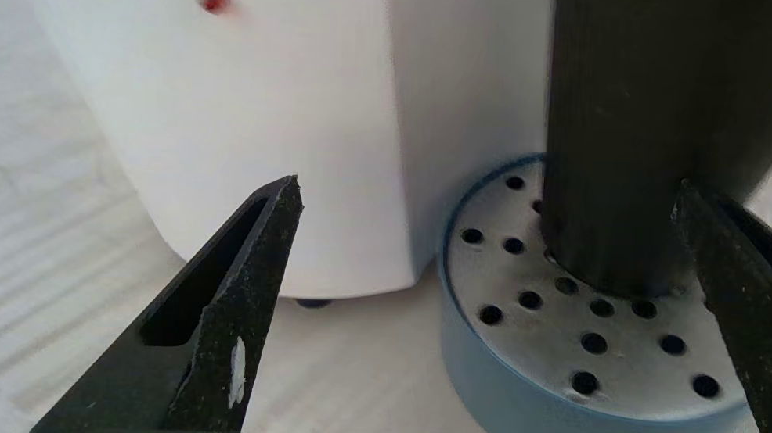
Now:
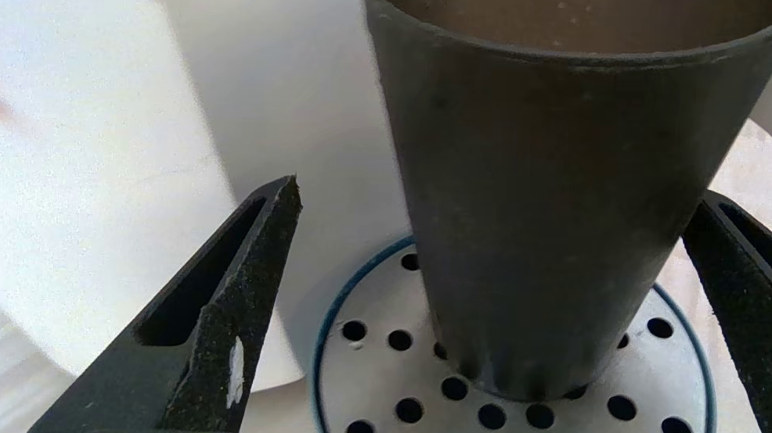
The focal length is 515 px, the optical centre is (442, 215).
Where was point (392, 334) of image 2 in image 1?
[506, 241]
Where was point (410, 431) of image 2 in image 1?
[533, 315]
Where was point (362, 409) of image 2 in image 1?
[488, 296]
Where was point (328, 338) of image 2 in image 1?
[451, 241]
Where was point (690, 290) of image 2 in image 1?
hidden
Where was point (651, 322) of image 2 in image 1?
hidden
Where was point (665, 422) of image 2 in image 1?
hidden
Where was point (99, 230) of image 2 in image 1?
[279, 129]
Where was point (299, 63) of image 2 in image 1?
out of view
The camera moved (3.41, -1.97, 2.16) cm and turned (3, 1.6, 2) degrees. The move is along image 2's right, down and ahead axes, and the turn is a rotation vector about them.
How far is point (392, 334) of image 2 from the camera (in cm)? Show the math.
Same point in image 1: (506, 241)
Lens distortion: small
Corrected for the turn = (506, 241) rotated by (-3, -1.6, -2) degrees = (493, 266)
Disparity in x = 493 - 392 = 101 px
Pixels from centre = 493 - 442 = 51 px
Depth = (focal length · move right - pixels from centre · move ahead) / disparity = (515 · 3.41 - 51 · 2.16) / 101 = (1756.15 - 110.16) / 101 = 1645.99 / 101 = 16.3 cm
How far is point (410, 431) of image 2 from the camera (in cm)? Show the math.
Same point in image 1: (533, 315)
Lens distortion: small
Corrected for the turn = (533, 315) rotated by (-3, -1.6, -2) degrees = (523, 340)
Disparity in x = 523 - 410 = 113 px
Pixels from centre = 523 - 442 = 81 px
Depth = (focal length · move right - pixels from centre · move ahead) / disparity = (515 · 3.41 - 81 · 2.16) / 113 = (1756.15 - 174.96) / 113 = 1581.19 / 113 = 14.0 cm
